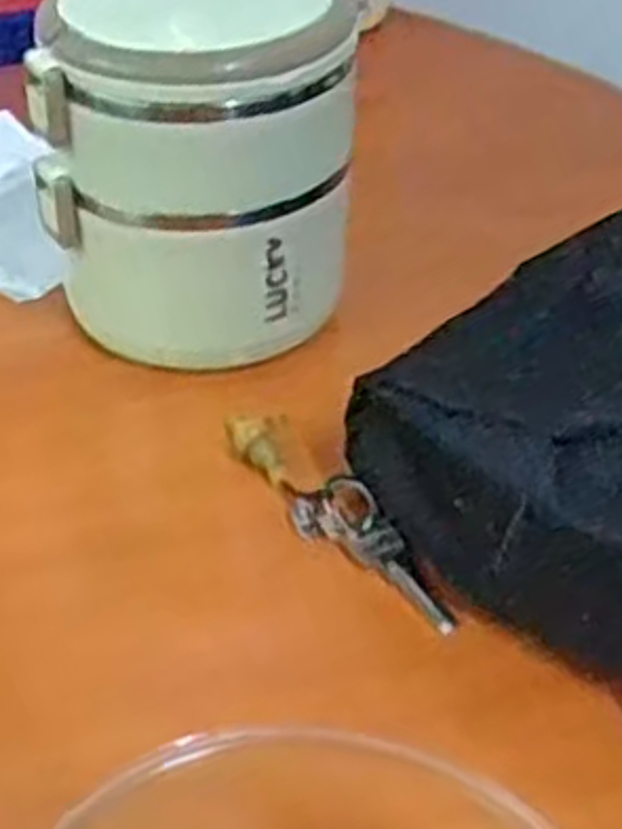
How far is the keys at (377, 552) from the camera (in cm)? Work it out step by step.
Endpoints: (288, 505), (456, 624)
True size ≈ 8.2 cm
Size in pixels = √((456 − 288)² + (624 − 505)²) = 206 px
Focal length ≈ 1270 px
Distance from the camera = focal length × true size ÷ size in pixels = 1270 × 8.2 ÷ 206 = 50.6 cm
